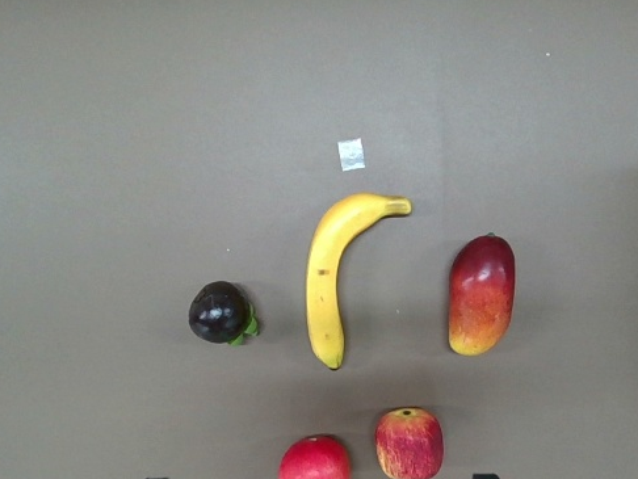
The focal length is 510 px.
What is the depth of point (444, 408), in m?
0.557
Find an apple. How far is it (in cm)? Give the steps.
Position in the image: (411, 445)
Opposite edges: (376, 444), (443, 444)
Span in the image = 443 - 376 = 67 px
True span ≈ 6.8 cm
Distance = focal length * true span / span in the image = 510 * 6.8 / 67 = 51.8 cm
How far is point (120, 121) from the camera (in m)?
0.520
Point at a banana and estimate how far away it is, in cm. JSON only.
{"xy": [326, 276], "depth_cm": 50.4}
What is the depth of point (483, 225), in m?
0.523
